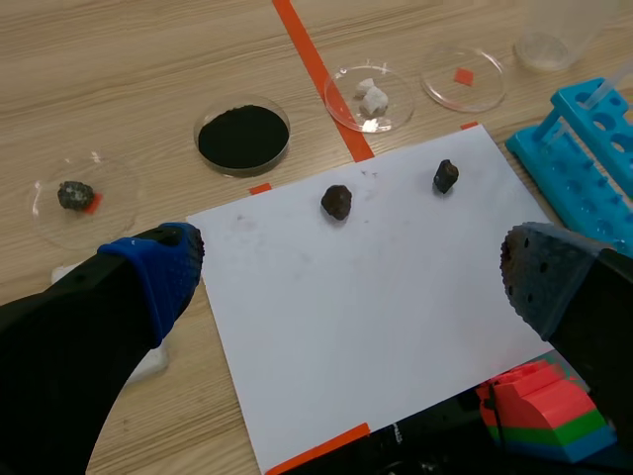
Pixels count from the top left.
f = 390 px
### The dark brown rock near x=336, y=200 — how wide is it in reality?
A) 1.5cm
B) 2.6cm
B

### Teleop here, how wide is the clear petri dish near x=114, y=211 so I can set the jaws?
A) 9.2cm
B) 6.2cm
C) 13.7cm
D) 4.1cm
A

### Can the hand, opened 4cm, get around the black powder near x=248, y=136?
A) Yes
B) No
B

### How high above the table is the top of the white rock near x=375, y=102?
1.5cm.

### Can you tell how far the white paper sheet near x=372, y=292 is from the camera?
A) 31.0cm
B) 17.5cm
A

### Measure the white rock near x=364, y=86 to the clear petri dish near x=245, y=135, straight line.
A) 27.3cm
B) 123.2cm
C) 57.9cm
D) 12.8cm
D

